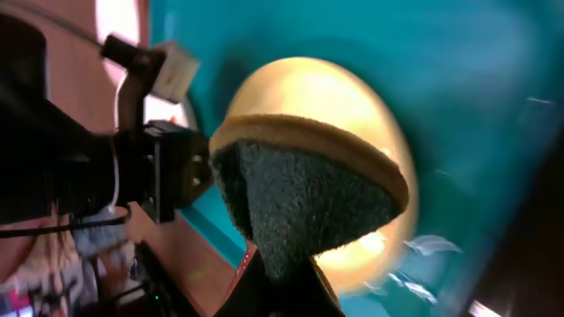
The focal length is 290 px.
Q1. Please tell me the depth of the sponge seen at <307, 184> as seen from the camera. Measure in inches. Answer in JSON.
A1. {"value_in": 3}

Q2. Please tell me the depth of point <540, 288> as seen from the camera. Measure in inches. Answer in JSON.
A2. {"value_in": 6}

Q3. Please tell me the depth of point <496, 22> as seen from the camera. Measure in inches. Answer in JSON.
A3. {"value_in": 5}

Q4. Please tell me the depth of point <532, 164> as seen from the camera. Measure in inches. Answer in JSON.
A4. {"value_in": 5}

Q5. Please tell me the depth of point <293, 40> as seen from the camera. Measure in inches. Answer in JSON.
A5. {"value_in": 9}

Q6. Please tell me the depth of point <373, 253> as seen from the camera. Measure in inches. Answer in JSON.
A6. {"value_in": 8}

